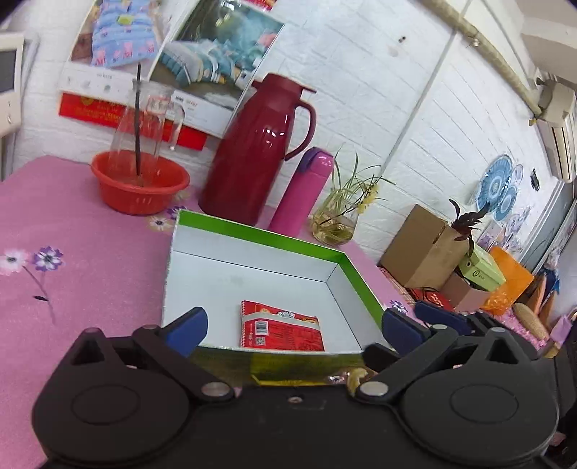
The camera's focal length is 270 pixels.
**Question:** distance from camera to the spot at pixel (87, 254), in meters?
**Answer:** 0.269 m.

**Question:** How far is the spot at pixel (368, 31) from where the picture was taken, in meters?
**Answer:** 0.472 m.

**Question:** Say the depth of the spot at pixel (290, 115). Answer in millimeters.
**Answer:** 466 mm.

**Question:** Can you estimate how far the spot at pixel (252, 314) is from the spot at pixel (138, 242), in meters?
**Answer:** 0.199 m.

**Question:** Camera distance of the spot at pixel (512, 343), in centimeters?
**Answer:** 6.4 cm.

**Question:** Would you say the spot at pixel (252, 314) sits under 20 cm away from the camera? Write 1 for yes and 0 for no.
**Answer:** 0

